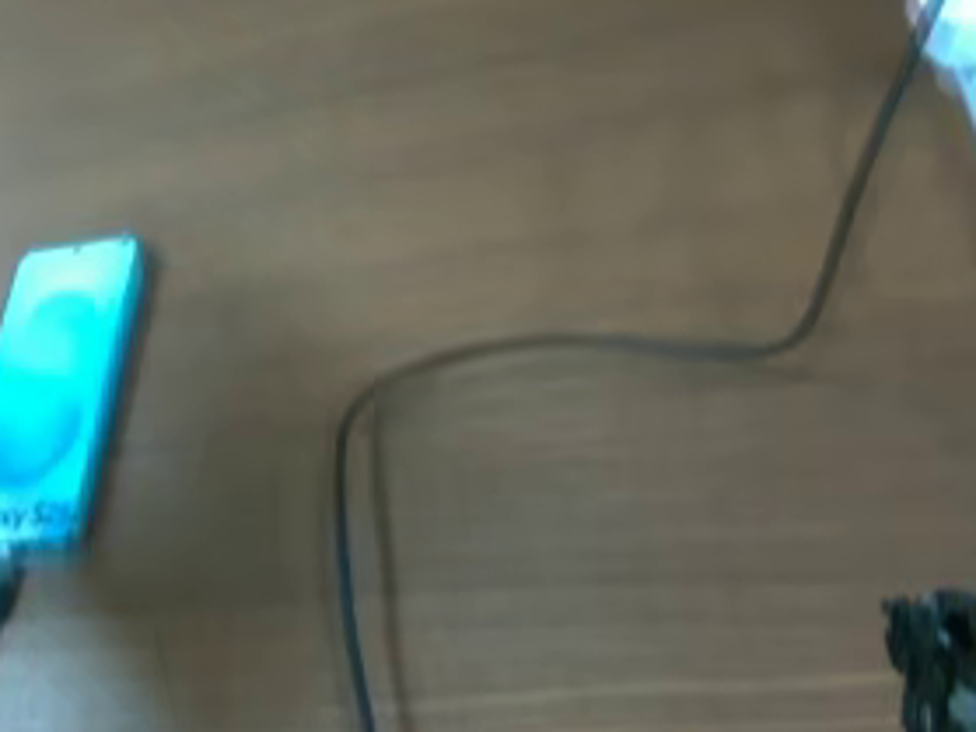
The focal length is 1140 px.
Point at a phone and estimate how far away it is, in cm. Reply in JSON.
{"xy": [29, 471], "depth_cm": 46.7}
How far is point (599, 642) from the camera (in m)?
0.358
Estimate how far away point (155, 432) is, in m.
0.464
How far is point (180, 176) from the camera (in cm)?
54.8
